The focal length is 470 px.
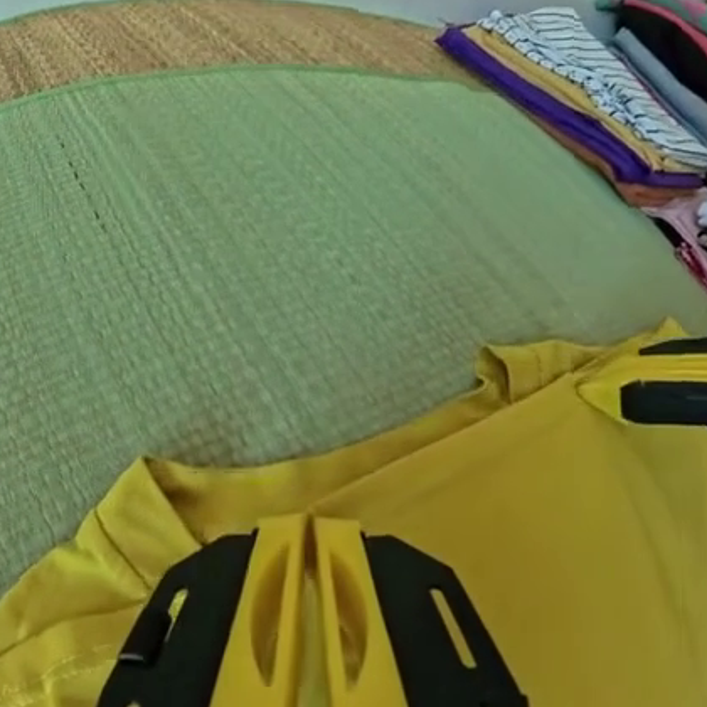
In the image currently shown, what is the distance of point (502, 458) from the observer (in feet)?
0.872

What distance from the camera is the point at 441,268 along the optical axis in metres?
0.377

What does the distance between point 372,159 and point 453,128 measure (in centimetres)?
18.7

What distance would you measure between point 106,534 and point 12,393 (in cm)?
9.8

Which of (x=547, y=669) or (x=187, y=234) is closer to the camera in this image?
(x=547, y=669)

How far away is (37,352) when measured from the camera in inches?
8.88

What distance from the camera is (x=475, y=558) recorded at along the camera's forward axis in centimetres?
22.1

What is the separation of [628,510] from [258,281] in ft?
0.927

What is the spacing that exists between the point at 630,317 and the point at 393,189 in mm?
264

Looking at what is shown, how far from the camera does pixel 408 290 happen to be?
0.346 metres

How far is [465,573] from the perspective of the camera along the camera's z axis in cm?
21.4

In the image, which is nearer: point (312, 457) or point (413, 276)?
point (312, 457)

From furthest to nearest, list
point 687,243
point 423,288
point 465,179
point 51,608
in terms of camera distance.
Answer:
point 687,243 → point 465,179 → point 423,288 → point 51,608

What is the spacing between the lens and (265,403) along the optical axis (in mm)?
249

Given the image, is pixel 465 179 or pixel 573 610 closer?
pixel 573 610

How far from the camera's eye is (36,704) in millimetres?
118

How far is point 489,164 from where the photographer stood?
54.4 centimetres

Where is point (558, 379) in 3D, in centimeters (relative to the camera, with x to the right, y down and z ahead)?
(14.3, 1.1, 32.6)

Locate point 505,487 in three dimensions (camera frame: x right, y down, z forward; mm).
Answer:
(87, 70, 254)

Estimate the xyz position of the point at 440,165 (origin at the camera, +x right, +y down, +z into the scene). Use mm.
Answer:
(88, -197, 492)

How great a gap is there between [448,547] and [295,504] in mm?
80

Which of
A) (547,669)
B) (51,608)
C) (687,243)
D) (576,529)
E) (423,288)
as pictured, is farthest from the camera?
(687,243)

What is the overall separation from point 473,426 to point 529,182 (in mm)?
407
